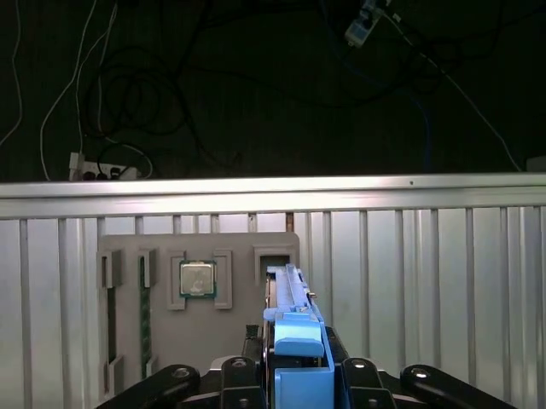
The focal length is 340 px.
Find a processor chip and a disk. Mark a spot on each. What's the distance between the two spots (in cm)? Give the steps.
Processor chip: at (196, 279), depth ≈ 33.7 cm
Disk: at (290, 298), depth ≈ 16.8 cm
Gap across the image ≈ 8.9 cm
Depth gap = 33.7 - 16.8 = 16.9 cm
Distance = √(gap across the image² + depth gap²) = √(8.9² + 16.9²) = 19.1 cm
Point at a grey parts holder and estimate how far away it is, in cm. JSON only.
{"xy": [240, 325], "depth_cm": 34.8}
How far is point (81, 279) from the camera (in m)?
0.35
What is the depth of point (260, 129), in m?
1.19
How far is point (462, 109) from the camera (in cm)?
121.6
